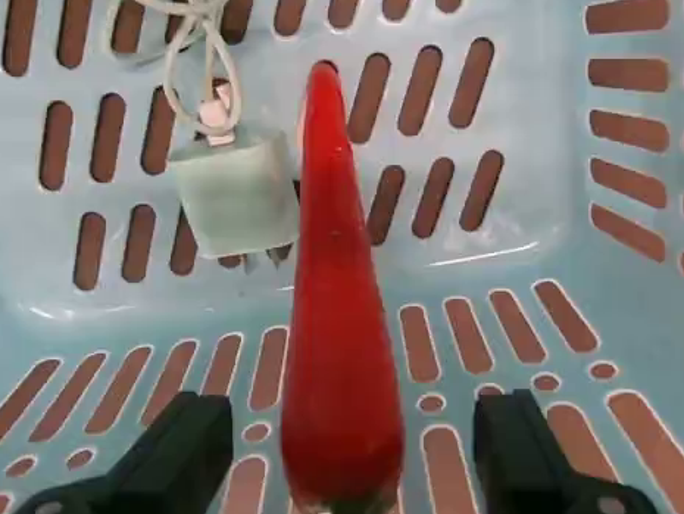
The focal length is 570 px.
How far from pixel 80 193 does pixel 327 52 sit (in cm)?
12.1

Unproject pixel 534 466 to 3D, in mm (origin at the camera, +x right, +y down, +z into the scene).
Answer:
(35, 38, 103)

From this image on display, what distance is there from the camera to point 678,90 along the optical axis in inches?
6.24

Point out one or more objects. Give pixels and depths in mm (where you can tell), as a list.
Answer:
- slatted basket [521, 284]: 242 mm
- charger [237, 193]: 224 mm
- toy carrot [343, 351]

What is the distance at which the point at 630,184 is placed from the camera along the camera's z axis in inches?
7.72

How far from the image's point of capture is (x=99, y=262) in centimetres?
26.2

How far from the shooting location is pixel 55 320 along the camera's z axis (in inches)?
10.54

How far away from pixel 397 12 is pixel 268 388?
154 mm

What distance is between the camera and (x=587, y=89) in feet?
0.697

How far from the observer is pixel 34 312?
0.266 metres

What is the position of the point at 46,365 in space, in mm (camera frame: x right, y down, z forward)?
(-123, 45, 251)

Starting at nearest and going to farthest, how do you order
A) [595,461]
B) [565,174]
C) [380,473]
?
[380,473], [595,461], [565,174]

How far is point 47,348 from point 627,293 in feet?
0.789

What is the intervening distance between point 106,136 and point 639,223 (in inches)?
8.40

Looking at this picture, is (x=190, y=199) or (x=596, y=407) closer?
(x=596, y=407)

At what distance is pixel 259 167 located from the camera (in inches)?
8.70

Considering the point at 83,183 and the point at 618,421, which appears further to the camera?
the point at 83,183

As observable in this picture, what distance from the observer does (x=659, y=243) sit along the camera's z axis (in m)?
0.184
